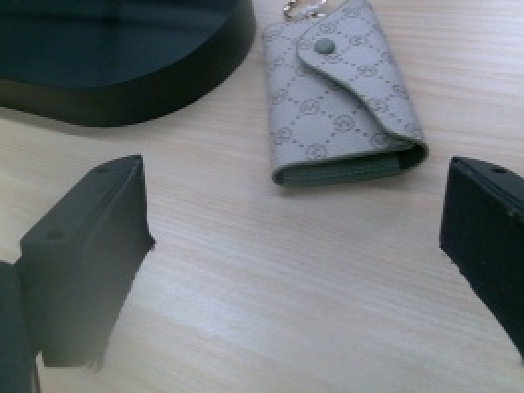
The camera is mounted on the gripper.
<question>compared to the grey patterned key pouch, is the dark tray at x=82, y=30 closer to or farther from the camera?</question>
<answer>farther</answer>
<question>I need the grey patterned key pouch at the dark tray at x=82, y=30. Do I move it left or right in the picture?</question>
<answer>left</answer>
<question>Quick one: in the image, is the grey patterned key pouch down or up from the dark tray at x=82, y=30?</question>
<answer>down</answer>
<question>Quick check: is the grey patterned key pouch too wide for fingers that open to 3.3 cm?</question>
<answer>Yep.</answer>
